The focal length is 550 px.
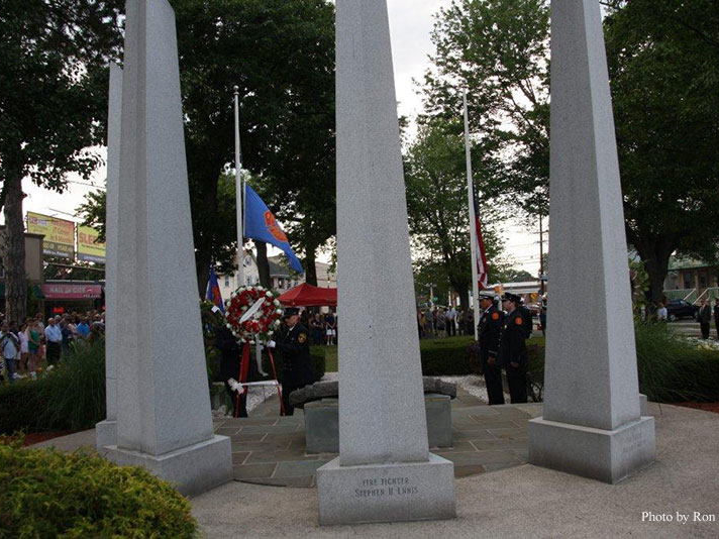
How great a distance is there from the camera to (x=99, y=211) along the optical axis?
29.5 meters

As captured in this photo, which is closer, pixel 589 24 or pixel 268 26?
pixel 589 24

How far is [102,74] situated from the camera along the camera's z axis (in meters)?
11.7

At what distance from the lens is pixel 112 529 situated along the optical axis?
8.58ft

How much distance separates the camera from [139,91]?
559 cm

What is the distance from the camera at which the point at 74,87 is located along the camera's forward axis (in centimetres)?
1097

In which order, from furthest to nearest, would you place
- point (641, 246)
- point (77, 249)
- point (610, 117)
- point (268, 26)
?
1. point (77, 249)
2. point (641, 246)
3. point (268, 26)
4. point (610, 117)

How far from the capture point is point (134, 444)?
5508mm

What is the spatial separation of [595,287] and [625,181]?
16.0 meters

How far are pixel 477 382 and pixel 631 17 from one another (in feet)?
40.8

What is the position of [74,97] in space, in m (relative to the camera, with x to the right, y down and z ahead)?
(-5.54, -3.35, 10.91)

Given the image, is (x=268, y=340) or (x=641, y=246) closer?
(x=268, y=340)

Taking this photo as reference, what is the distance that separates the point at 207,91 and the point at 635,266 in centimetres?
1730

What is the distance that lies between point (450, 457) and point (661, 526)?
2655 mm

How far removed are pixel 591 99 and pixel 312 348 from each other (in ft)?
50.0

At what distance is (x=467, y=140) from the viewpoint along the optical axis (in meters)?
16.2

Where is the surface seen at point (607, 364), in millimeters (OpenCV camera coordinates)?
(2447, 941, 5408)

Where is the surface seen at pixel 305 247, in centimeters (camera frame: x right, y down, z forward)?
(-344, -139, 3550)

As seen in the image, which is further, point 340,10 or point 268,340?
point 268,340

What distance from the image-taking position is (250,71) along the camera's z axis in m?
21.6

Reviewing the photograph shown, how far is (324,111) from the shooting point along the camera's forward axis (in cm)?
2359

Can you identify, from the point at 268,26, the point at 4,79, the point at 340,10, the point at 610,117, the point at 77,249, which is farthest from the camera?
the point at 77,249

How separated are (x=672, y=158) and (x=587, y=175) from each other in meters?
14.8
